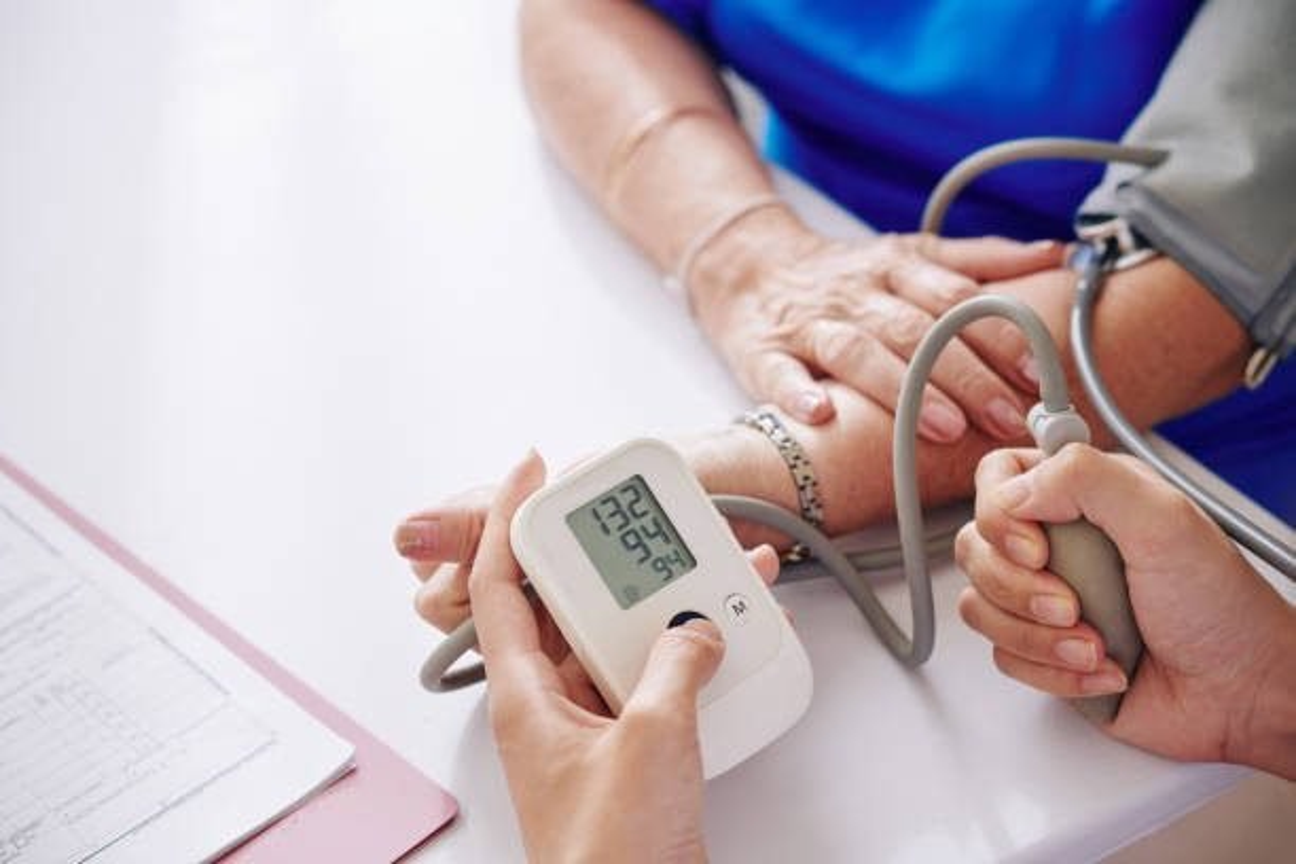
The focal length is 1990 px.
longer object the blood pressure monitor vs the silver bracelet at pixel 795,469: The blood pressure monitor.
camera-to-blood pressure monitor distance: 0.701 m.
the blood pressure monitor aperture needed: 0.070 m.
distance from camera to the silver bracelet at pixel 795,469: 0.797 m.
